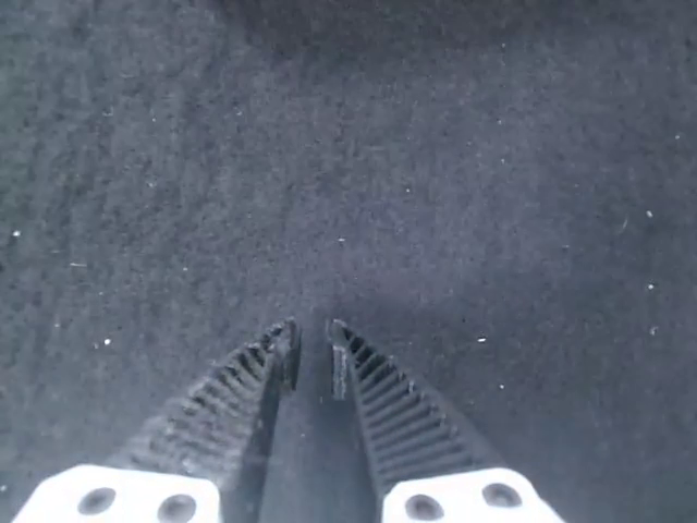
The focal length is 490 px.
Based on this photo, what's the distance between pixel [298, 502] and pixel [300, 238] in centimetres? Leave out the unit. 6.8
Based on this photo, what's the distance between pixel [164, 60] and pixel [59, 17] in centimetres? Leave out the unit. 3.3
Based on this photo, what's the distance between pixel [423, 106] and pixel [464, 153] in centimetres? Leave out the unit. 1.8
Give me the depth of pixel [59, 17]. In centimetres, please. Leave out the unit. 14.1
